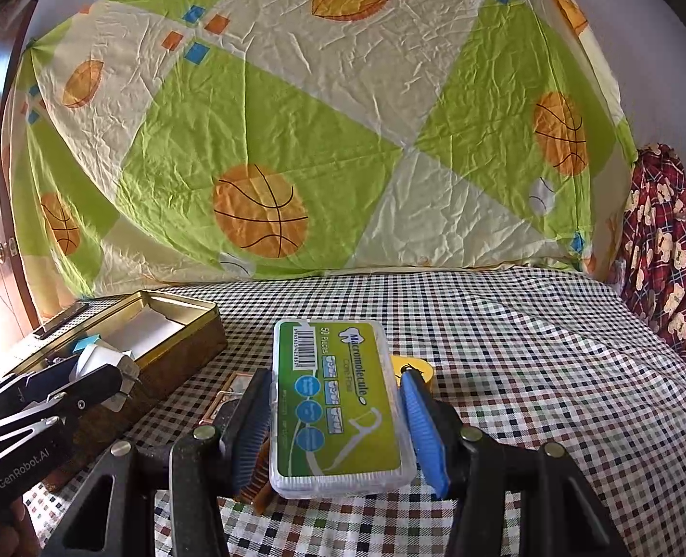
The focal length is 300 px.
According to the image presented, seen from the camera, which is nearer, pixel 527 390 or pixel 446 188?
pixel 527 390

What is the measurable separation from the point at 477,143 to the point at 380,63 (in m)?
0.20

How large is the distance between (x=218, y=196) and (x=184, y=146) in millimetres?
110

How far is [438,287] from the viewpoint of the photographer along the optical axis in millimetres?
426

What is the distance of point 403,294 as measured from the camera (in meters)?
0.41

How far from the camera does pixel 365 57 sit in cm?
35.9

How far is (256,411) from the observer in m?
0.09

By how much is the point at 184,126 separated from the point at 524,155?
0.56m

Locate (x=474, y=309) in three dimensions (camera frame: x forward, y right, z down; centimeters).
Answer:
(35.8, 17.2, 3.8)

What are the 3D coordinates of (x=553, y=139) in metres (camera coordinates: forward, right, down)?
(0.378, 0.368, -0.252)

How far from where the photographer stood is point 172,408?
22.0cm

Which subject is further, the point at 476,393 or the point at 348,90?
the point at 348,90

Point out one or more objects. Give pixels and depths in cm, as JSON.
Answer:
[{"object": "green label", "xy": [337, 405], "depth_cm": 10.0}]

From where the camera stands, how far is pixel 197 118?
0.39 meters

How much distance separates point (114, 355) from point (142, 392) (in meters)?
0.09

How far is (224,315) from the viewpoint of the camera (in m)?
0.40

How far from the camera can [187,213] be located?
1.454 feet

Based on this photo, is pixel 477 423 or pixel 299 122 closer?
pixel 477 423
